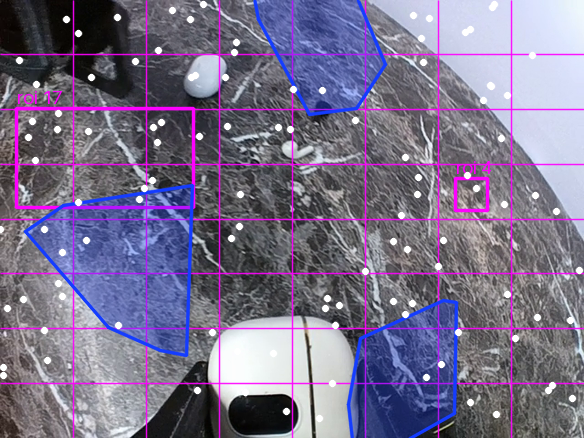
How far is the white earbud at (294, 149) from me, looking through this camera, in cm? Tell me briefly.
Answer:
28 centimeters.
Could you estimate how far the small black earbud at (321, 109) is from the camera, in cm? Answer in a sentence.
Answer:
Its depth is about 32 centimeters.
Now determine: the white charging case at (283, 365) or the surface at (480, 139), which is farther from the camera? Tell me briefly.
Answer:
The surface at (480, 139), by depth.
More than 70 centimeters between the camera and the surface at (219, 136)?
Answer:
no
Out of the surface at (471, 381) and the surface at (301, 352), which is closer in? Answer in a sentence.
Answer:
The surface at (301, 352) is closest.
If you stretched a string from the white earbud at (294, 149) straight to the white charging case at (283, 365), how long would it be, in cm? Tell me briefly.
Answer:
23 centimeters
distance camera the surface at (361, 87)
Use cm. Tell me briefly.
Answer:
36 centimeters or so.
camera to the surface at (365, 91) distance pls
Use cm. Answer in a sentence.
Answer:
It's 36 centimeters away.
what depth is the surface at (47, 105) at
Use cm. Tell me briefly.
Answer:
28 centimeters from the camera.
